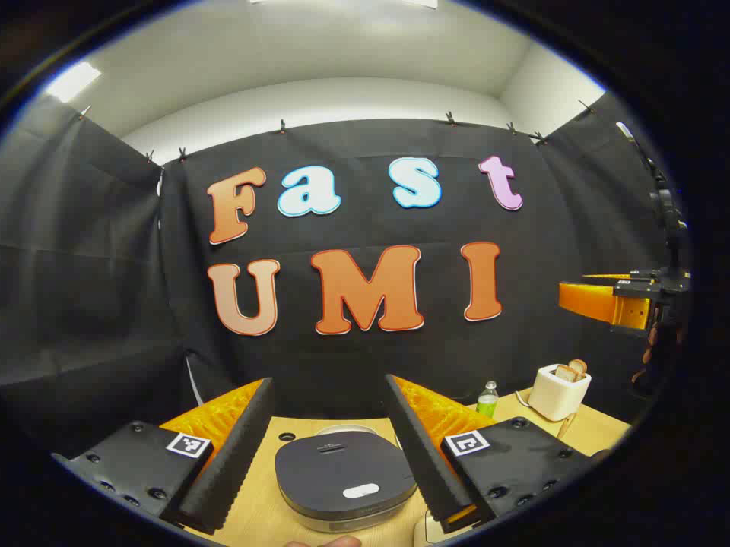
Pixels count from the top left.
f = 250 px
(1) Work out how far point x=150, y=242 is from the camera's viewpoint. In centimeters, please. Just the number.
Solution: 74
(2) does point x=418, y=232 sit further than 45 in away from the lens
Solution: no
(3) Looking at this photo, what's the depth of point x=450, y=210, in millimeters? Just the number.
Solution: 823
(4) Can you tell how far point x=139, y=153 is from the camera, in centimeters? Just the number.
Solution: 64
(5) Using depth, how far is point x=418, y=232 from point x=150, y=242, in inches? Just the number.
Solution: 43
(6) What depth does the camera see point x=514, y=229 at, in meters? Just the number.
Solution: 0.81
